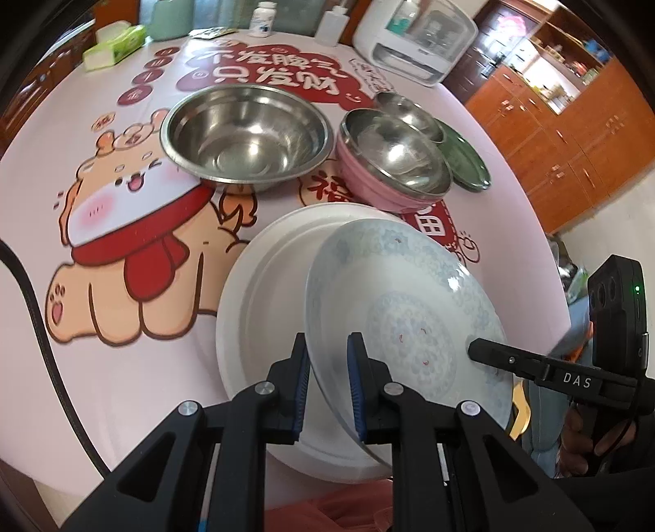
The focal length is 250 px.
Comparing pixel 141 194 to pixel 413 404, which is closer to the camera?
pixel 413 404

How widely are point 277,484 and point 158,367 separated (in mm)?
119

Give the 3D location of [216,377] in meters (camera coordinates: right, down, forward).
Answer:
(-0.074, 0.067, 0.150)

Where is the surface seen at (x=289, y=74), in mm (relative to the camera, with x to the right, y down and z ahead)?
(-61, -340, 317)

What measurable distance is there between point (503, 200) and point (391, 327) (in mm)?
447

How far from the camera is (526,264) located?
0.352 meters

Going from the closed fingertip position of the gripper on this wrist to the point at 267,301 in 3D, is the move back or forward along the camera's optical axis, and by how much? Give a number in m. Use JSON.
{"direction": "forward", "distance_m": 0.035}

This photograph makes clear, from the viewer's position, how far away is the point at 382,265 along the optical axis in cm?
17.3

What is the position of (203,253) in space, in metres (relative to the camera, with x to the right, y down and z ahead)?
(-0.094, -0.019, 0.177)

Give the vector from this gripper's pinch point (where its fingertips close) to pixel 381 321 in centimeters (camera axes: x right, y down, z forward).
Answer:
(3.5, -0.7, 2.2)

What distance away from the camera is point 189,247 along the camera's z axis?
0.174 metres

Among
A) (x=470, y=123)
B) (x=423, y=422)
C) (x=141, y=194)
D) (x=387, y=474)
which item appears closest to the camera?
(x=423, y=422)

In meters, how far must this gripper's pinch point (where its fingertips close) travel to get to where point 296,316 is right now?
0.049

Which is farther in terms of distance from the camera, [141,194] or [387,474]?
[141,194]

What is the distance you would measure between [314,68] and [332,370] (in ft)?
1.652

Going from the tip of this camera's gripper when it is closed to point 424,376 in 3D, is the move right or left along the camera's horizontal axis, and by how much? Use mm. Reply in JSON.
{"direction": "right", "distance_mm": 66}

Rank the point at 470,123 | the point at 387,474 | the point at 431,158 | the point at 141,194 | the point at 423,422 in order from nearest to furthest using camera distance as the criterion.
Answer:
1. the point at 423,422
2. the point at 387,474
3. the point at 141,194
4. the point at 431,158
5. the point at 470,123

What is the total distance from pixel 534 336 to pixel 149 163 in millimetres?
564

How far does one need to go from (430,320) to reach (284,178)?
0.145 metres

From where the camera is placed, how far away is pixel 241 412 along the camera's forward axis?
0.065m

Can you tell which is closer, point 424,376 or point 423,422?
point 423,422

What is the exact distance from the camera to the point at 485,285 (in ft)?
0.915

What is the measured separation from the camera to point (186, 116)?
170 mm

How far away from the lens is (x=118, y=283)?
0.470 ft

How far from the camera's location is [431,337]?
6.50 inches

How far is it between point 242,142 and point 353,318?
0.210 meters

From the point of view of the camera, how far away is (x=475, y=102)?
1535 mm
